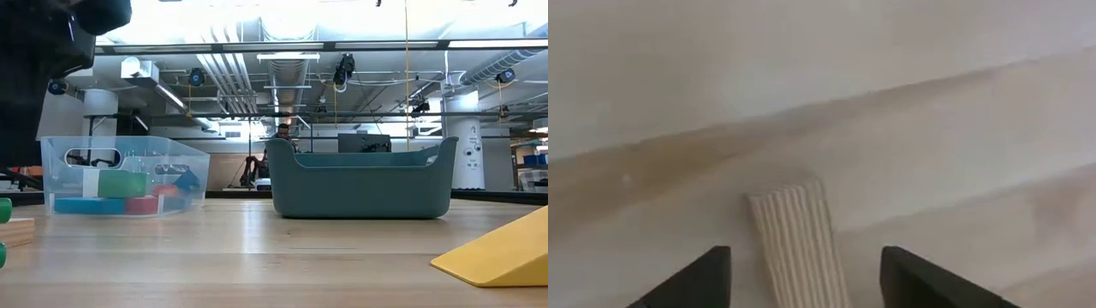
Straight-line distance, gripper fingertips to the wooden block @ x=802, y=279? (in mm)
34
